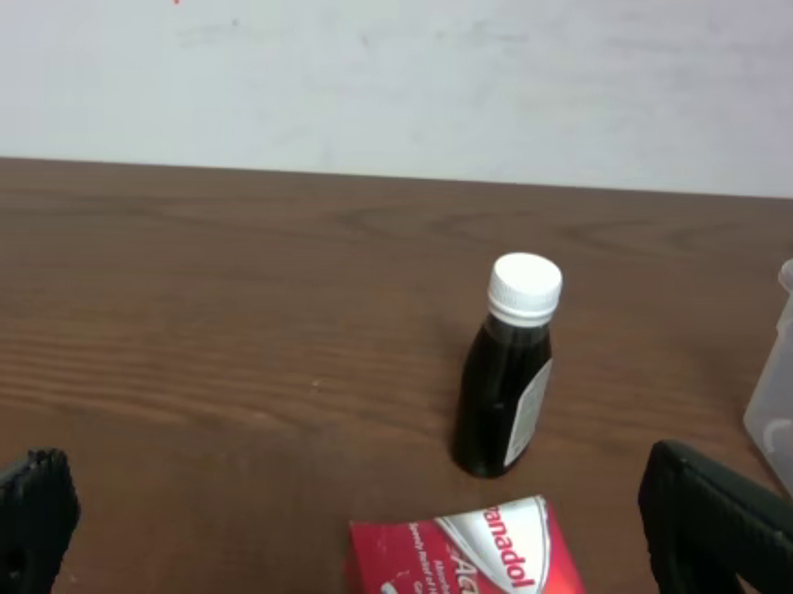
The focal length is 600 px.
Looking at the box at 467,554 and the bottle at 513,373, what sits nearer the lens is the box.
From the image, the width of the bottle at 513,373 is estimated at 38 mm.
